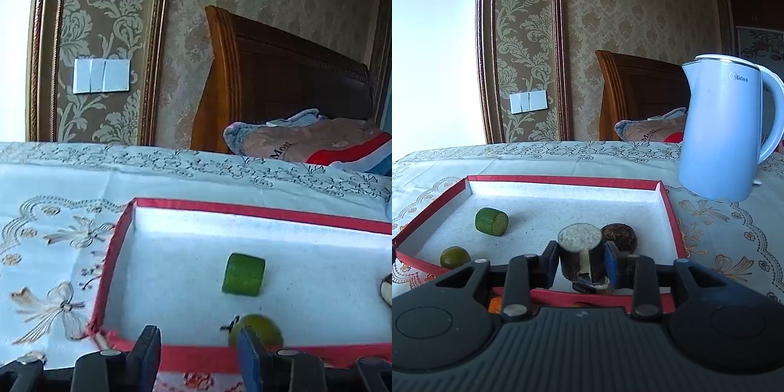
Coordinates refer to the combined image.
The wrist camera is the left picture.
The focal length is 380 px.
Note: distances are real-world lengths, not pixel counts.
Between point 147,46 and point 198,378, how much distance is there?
39.30 inches

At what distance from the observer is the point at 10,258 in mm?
308

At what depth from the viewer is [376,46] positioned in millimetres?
2593

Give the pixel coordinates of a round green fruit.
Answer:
(257,330)

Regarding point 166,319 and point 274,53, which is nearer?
point 166,319

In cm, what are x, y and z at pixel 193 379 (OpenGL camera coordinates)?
(-0.2, -11.4, -21.7)

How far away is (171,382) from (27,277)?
0.155 m

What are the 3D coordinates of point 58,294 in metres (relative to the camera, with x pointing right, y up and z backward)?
(-0.106, -0.074, -0.273)

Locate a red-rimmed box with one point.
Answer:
[254, 209]

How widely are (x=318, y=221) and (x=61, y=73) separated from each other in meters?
0.737

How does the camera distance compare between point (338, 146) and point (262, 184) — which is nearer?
point (262, 184)

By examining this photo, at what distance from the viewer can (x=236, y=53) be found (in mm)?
1262

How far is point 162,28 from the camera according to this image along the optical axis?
1.056 m

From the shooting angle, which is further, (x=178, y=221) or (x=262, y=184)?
(x=262, y=184)

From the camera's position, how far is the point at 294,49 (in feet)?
5.266

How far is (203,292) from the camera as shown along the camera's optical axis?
30.1 centimetres

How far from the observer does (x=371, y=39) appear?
2526 millimetres

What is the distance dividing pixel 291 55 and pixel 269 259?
1.455m

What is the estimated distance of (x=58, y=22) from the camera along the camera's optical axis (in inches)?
31.66
